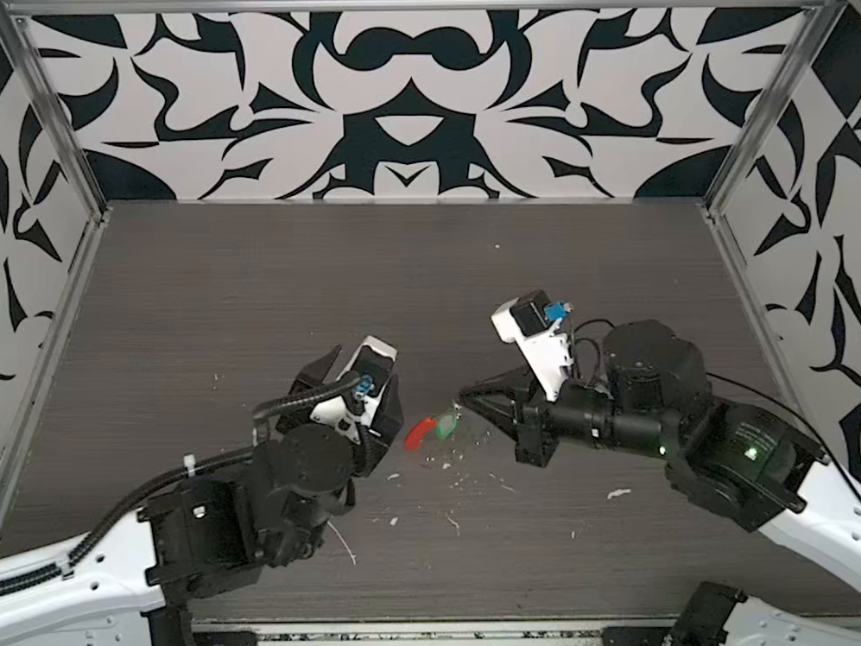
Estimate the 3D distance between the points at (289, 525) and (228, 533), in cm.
4.8
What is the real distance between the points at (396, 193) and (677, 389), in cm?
83.5
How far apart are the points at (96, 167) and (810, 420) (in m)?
1.275
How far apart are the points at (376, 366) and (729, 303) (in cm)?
83.1
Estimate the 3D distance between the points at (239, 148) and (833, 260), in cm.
96.2
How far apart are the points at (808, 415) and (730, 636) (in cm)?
51.9
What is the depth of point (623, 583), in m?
0.814
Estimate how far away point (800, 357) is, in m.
1.055
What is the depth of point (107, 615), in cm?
61.5
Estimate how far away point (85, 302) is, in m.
1.115
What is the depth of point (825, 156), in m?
0.988
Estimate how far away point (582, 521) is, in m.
0.857
